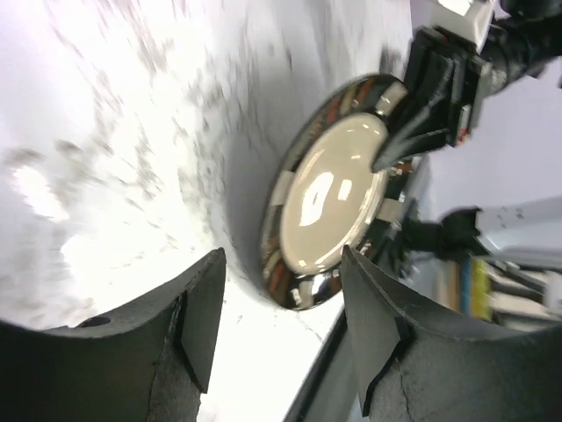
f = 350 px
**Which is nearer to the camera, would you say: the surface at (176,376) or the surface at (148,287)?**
That's the surface at (176,376).

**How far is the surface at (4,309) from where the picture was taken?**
About 144 mm from the camera.

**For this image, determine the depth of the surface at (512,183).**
Looks like 834 mm.

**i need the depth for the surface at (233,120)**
The depth is 259 mm.

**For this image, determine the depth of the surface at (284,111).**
Depth: 316 mm.

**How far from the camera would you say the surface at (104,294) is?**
Roughly 180 mm from the viewpoint.

